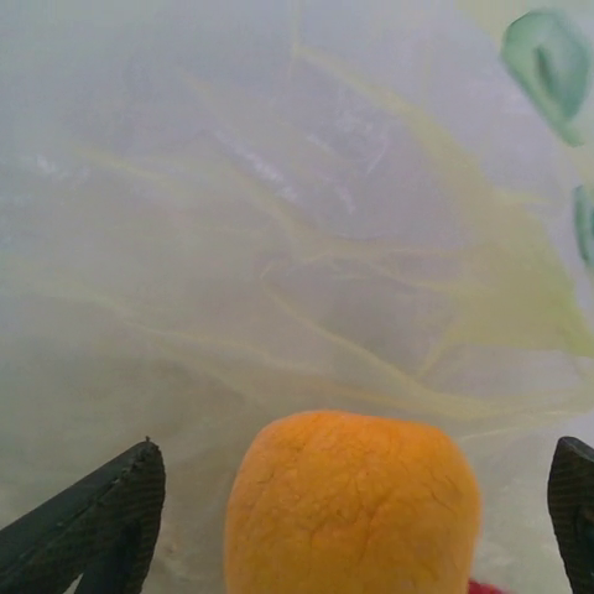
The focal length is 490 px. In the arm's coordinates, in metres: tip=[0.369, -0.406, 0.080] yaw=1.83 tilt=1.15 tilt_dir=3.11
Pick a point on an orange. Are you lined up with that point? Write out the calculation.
Orange: at (352, 501)
Where the gripper would land if lowered straight down: (266, 502)
Offset right in the image ≈ 0.020 m
Offset up in the image ≈ 0.000 m
Image right, in the arm's axes = (cos(yaw), sin(yaw)) = (cos(1.83), sin(1.83)) = (-0.256, 0.967)
Image up, in the arm's axes = (-sin(yaw), cos(yaw)) = (-0.967, -0.256)
Move = offset right × image right + offset up × image up = 0.020 × (-0.256, 0.967) + 0.000 × (-0.967, -0.256) = (-0.005, 0.019) m
New position = tip + move = (0.369, -0.406) + (-0.005, 0.019) = (0.364, -0.387) m
Length of the move = √((-0.005)² + 0.019²) = 0.01965 m
Lined up (within 0.02 m)? 0.01965 < 0.02, so yes
